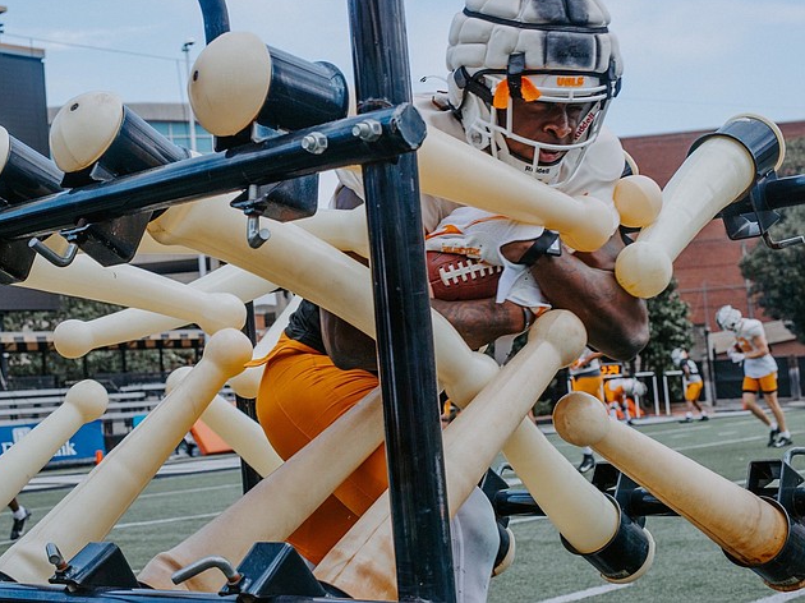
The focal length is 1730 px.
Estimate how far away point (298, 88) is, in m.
2.27
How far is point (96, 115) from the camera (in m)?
2.39
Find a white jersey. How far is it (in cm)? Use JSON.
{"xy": [571, 174], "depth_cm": 309.5}
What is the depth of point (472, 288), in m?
3.03
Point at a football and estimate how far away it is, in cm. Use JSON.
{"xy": [460, 276], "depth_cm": 303.1}
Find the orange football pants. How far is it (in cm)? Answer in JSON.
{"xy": [307, 417], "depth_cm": 324.7}
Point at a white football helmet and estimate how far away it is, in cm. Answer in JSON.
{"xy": [533, 61], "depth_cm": 292.7}
